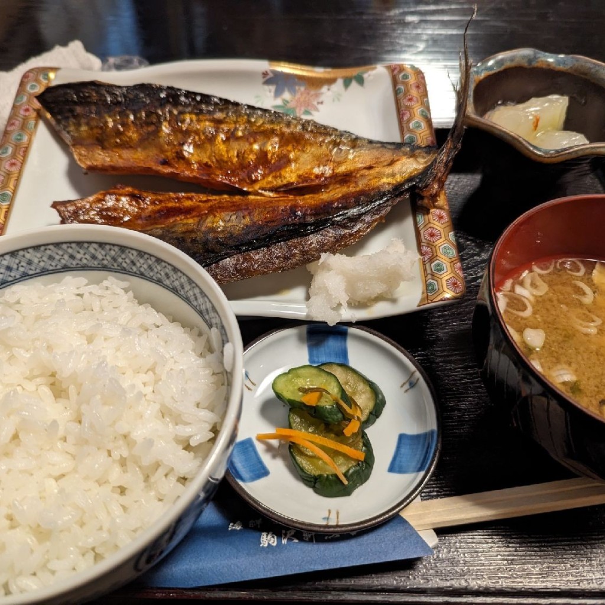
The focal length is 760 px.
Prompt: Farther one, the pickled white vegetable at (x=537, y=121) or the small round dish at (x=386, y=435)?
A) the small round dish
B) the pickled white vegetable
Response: B

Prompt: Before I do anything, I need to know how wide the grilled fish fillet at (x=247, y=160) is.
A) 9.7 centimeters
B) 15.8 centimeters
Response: A

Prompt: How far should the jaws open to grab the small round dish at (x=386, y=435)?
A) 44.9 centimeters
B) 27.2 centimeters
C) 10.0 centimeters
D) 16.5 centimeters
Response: C

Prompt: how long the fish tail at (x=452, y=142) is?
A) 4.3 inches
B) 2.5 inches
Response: A

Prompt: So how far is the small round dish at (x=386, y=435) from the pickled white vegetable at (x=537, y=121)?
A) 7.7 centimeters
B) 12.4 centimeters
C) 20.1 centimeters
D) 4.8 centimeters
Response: C

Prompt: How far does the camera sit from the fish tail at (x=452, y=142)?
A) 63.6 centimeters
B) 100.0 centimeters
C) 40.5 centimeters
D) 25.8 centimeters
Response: C

